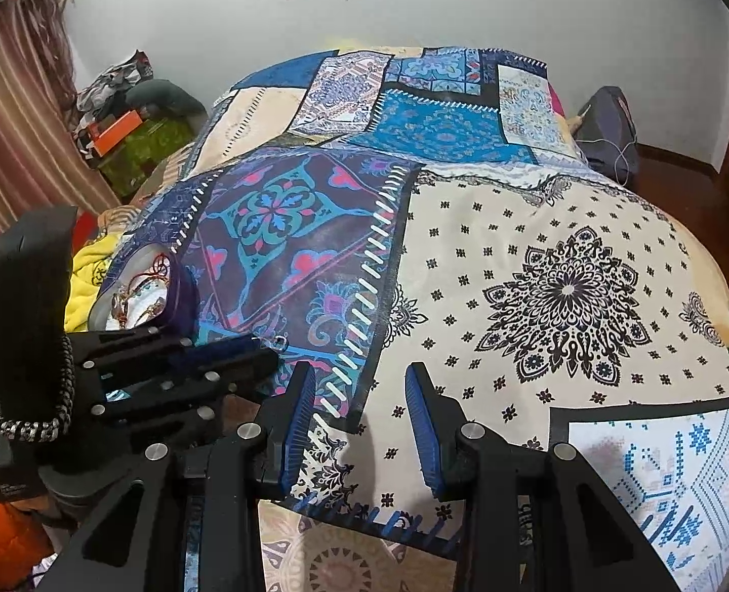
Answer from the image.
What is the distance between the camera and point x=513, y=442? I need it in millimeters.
approximately 96 mm
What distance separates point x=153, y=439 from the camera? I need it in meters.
approximately 0.093 m
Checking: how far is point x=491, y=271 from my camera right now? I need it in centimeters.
approximately 18.3 cm
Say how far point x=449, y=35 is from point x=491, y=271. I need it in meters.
approximately 1.326 m
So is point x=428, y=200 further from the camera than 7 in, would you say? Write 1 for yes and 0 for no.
1
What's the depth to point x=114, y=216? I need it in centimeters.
approximately 79.9 cm
